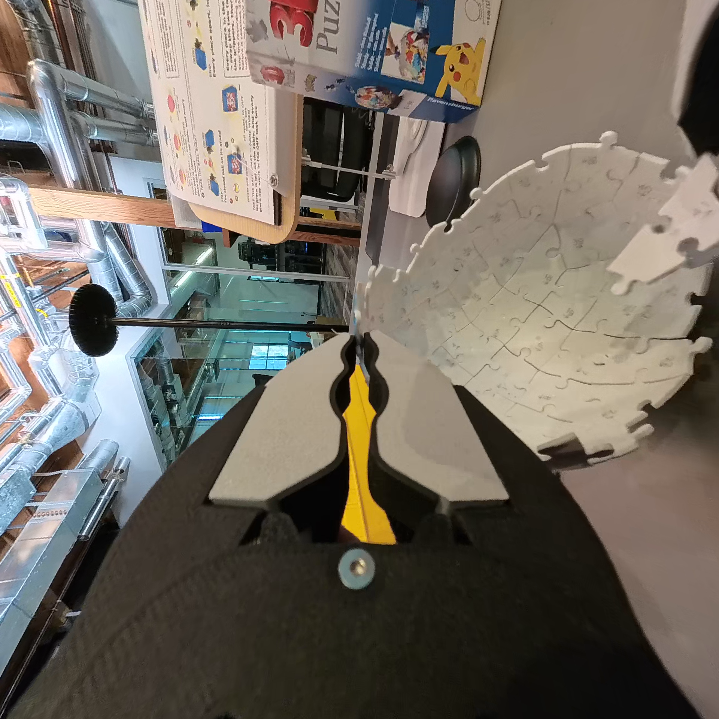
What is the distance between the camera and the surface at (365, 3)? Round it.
22 cm from the camera.
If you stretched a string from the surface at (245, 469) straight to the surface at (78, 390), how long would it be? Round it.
They're about 382 cm apart.
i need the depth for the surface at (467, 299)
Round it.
The surface at (467, 299) sits about 18 cm away.
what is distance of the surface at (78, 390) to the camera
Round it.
About 284 cm from the camera.
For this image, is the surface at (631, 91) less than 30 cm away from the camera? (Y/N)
Y
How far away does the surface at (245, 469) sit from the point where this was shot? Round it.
It's roughly 7 cm from the lens.
